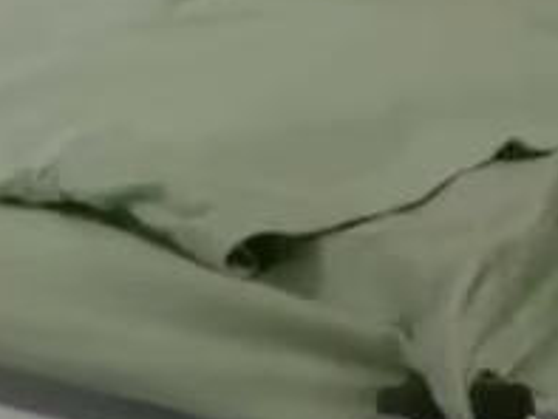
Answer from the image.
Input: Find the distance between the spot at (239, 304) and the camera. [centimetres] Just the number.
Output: 27.2
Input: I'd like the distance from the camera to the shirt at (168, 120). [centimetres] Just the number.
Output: 38.2
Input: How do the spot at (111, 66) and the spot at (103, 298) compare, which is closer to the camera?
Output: spot at (103, 298)
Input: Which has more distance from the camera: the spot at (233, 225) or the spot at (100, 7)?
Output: spot at (100, 7)
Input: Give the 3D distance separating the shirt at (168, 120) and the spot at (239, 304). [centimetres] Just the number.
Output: 13.1
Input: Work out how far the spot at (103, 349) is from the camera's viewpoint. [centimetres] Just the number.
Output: 27.5
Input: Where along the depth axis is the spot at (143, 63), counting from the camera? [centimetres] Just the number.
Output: 42.8
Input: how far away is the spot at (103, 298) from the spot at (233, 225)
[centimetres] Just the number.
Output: 4.6
